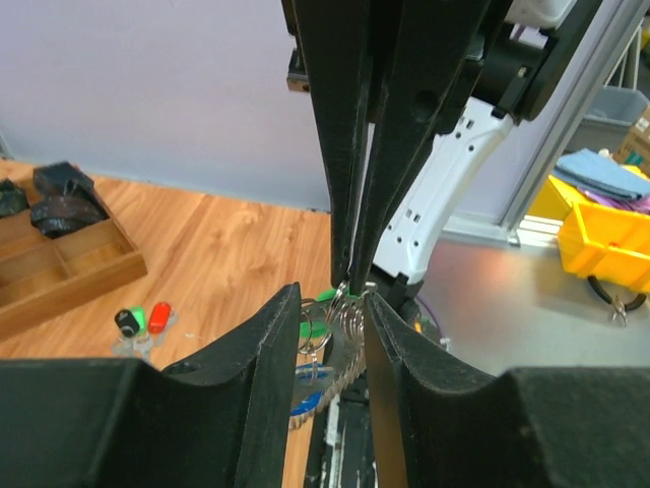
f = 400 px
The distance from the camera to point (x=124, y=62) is 642 millimetres.
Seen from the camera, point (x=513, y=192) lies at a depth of 723 millimetres.
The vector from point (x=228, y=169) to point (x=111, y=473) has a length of 772 millimetres.
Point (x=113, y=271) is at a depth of 537 millimetres.
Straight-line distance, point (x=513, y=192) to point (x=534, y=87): 398 millimetres.
